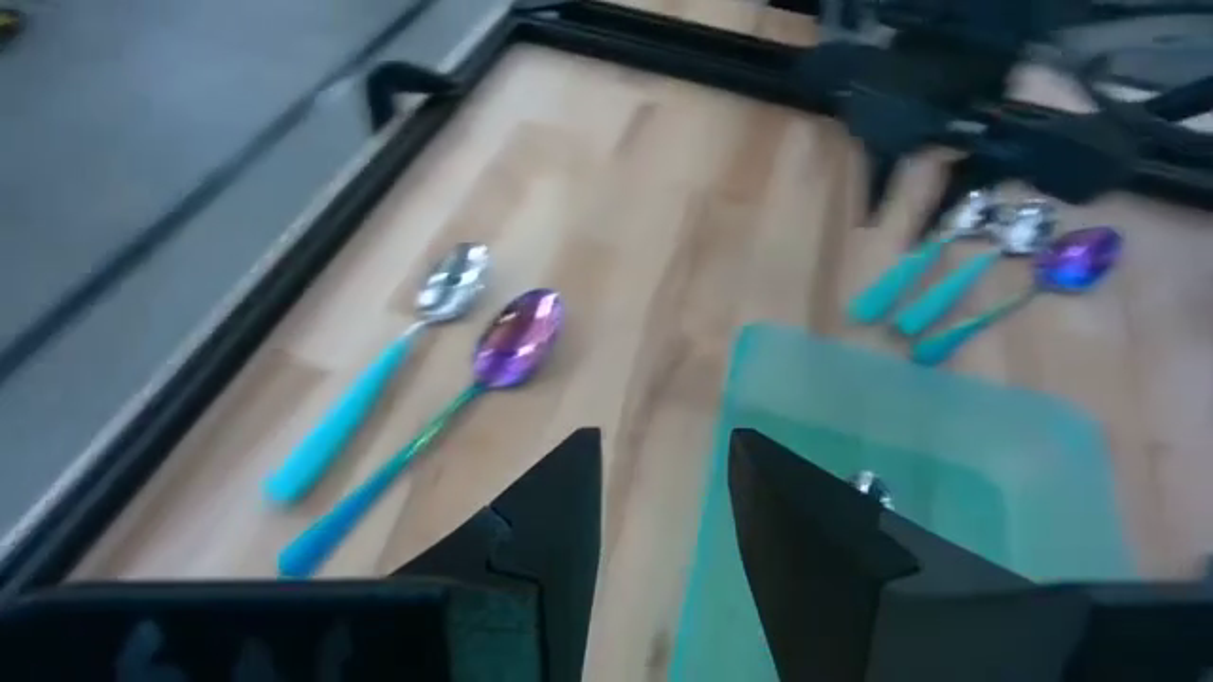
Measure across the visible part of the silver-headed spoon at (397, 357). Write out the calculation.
True span ≈ 19.1 cm
Edges: (281, 505), (484, 247)
Apparent span = √((484 - 281)² + (505 - 247)²) = 328 px
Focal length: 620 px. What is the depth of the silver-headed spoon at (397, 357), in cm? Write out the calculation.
Distance from the camera = focal length × true span / apparent span = 620 × 19.1 / 328 = 36.1 cm
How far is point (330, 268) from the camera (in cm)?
40.8
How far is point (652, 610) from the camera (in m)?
0.299
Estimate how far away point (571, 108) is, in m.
0.530
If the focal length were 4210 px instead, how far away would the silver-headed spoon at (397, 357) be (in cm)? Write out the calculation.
Distance from the camera = focal length × true span / apparent span = 4210 × 19.1 / 328 = 245.2 cm
